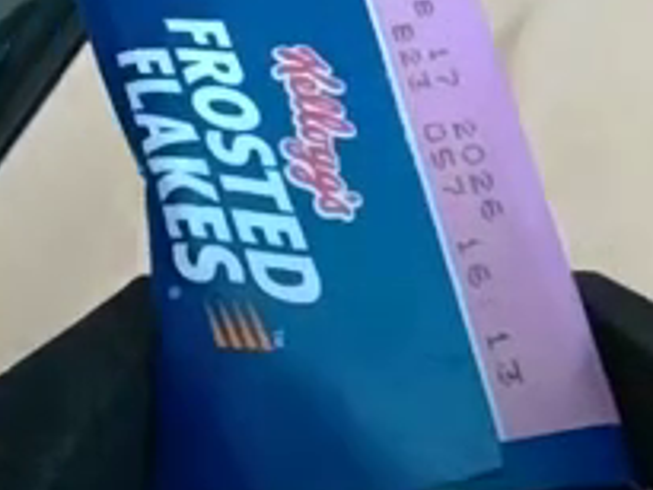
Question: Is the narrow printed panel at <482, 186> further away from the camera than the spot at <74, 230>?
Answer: nope

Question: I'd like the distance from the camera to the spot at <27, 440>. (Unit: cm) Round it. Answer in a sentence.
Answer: Along the camera's viewing axis, the spot at <27, 440> is 7 centimeters out.

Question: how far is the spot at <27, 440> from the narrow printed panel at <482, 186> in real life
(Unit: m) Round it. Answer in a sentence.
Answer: The straight-line distance between the narrow printed panel at <482, 186> and the spot at <27, 440> is 0.05 meters.

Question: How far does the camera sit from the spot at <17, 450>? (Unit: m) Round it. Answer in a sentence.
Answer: Looking through the camera, the spot at <17, 450> is about 0.07 meters away.

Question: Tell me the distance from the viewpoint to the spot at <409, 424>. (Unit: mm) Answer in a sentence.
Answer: The spot at <409, 424> has a depth from the camera of 86 millimeters.

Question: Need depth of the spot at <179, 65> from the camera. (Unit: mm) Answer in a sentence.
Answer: The distance between the lens and the spot at <179, 65> is 99 millimeters.

